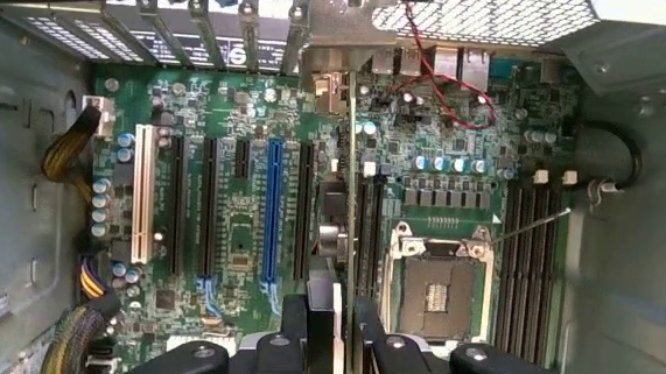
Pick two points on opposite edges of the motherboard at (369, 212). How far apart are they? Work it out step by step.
Actual span ≈ 29.9 cm
Edge pixels: (91, 219), (545, 209)
Apparent span = sqrt((545 - 91)^2 + (219 - 209)^2) = 454 px
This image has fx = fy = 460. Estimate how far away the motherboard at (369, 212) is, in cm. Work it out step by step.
Distance = focal length * actual span / apparent span = 460 * 29.9 / 454 = 30.3 cm
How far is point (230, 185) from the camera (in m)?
0.298
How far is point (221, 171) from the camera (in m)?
0.297
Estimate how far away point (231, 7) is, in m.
0.184
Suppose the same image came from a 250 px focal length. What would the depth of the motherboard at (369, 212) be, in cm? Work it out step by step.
Distance = focal length * actual span / apparent span = 250 * 29.9 / 454 = 16.5 cm
